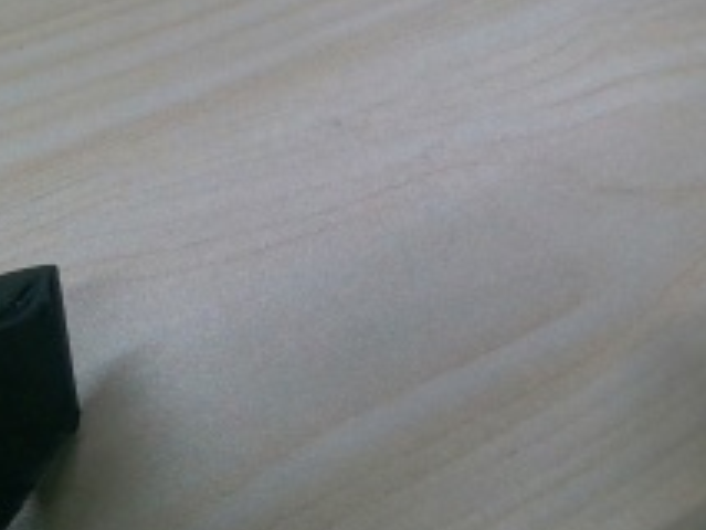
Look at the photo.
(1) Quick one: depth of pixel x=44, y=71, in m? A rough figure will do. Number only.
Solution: 0.12
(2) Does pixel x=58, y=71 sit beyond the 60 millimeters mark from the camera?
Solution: yes
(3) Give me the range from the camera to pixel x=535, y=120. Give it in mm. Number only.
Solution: 118
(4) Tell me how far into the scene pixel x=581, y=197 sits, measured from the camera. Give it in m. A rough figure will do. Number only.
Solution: 0.11
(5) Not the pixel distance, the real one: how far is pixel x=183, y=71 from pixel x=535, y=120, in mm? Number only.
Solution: 60
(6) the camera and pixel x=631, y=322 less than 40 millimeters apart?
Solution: no
